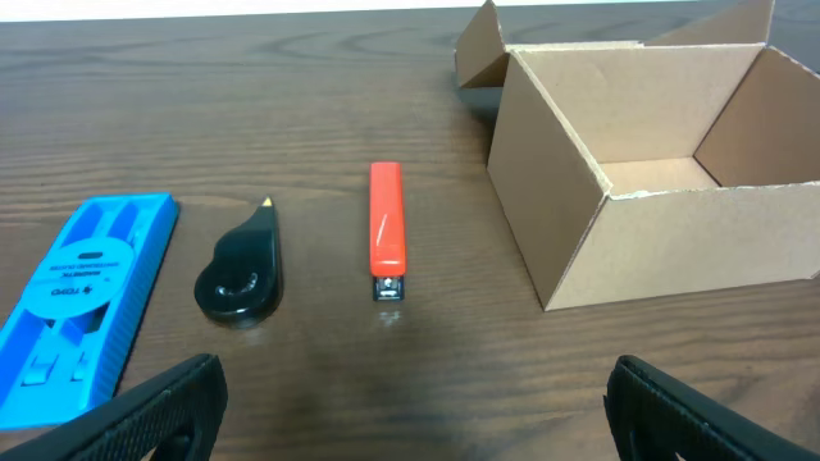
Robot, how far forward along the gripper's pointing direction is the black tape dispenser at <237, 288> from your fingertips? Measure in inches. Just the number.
4.8

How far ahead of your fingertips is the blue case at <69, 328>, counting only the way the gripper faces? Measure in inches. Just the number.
3.8

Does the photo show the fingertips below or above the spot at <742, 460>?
above

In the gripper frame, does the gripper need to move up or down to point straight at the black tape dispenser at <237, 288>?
down

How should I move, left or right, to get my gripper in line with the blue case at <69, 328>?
left

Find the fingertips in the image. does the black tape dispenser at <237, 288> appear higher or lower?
higher

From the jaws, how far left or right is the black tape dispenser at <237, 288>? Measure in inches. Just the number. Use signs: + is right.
-3.8

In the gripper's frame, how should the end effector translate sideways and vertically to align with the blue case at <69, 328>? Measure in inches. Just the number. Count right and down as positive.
(-6.9, 2.6)

